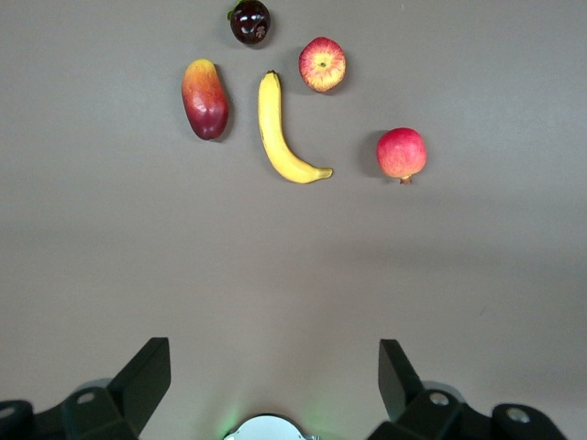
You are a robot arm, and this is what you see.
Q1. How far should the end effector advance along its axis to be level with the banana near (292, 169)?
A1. 426 millimetres

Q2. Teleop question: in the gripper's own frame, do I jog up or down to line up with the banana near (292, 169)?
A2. up

